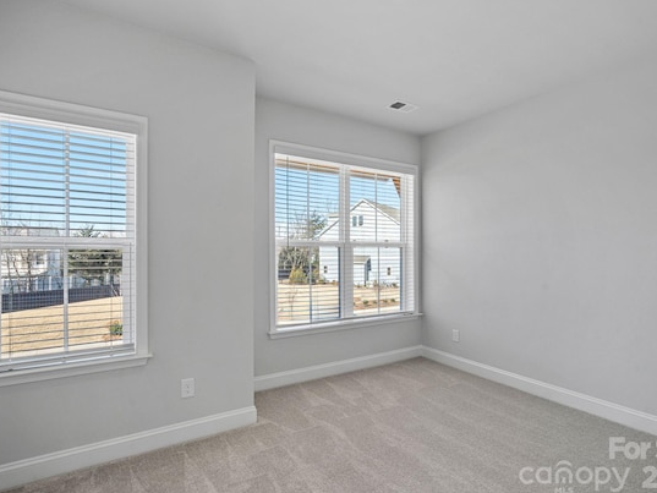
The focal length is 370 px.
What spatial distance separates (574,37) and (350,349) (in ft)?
10.5

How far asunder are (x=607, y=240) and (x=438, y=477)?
84.4 inches

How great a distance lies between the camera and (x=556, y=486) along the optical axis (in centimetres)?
196

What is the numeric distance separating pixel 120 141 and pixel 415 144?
123 inches

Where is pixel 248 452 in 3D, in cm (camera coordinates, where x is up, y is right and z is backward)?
(-130, -50, -235)

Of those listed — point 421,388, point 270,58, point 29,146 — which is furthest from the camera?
point 421,388

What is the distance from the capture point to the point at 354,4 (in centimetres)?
210

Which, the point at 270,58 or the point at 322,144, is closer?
the point at 270,58

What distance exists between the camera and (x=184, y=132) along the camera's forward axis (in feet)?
8.25

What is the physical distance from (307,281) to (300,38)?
210 centimetres

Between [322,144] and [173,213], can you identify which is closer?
[173,213]

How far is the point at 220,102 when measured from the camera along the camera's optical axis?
2.63m

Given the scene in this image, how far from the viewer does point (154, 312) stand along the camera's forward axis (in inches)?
95.0

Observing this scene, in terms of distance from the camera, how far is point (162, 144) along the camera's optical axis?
2.45 metres

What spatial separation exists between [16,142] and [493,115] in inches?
146

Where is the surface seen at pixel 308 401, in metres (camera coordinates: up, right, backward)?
(-1.30, -0.16, -3.10)

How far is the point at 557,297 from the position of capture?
3.06 meters

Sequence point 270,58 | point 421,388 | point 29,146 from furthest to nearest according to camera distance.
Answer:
point 421,388
point 270,58
point 29,146

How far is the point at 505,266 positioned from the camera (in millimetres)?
3474

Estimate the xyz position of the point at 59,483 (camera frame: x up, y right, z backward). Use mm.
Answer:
(-1287, -1455, -2062)

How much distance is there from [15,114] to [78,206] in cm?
55

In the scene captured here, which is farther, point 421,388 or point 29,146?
point 421,388

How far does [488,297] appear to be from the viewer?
3635 millimetres
